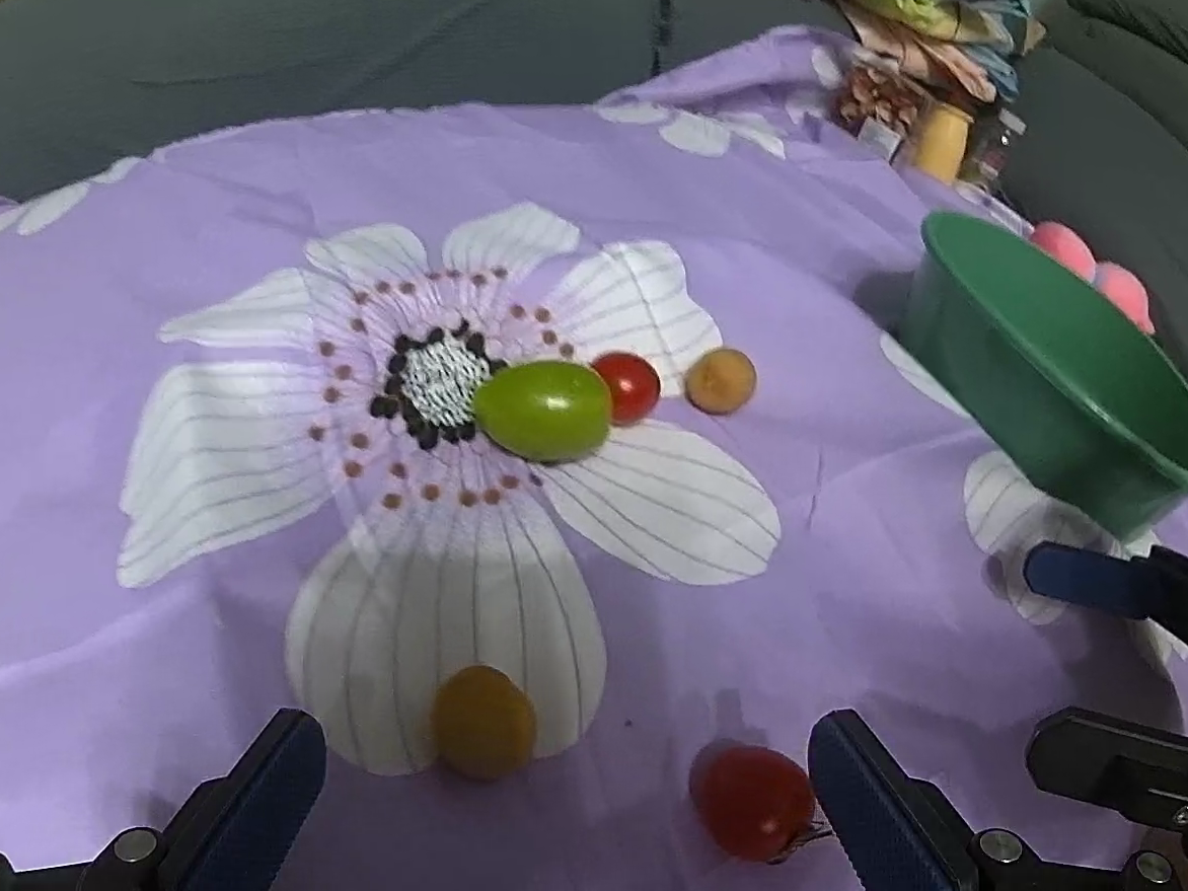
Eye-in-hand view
Dragging the bowl at pixel [1088, 404] to the left in the image: toward the centre or away from the centre? toward the centre
If you pull the purple flowered cloth at pixel [147, 469] toward the centre of the photo, on which side of it are you, left or right? right
